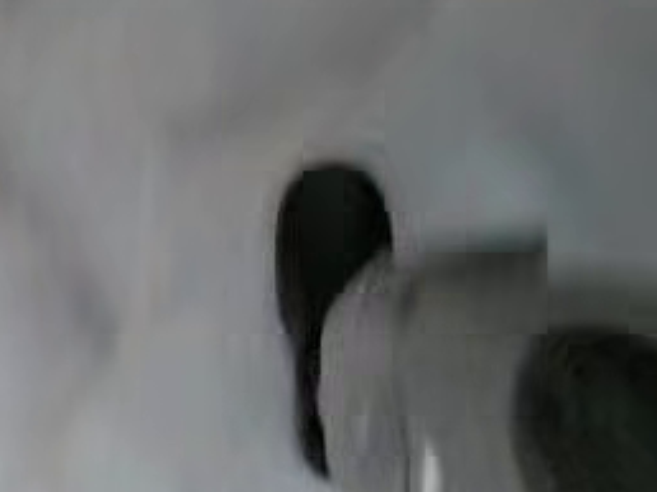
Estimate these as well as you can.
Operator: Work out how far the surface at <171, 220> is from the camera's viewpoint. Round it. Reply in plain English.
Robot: The z-distance from the camera to the surface at <171, 220> is 26 in.
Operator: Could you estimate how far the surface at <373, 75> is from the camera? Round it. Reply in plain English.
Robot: The distance from the camera to the surface at <373, 75> is 27 in.
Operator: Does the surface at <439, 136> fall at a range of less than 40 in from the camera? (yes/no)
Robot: Yes.
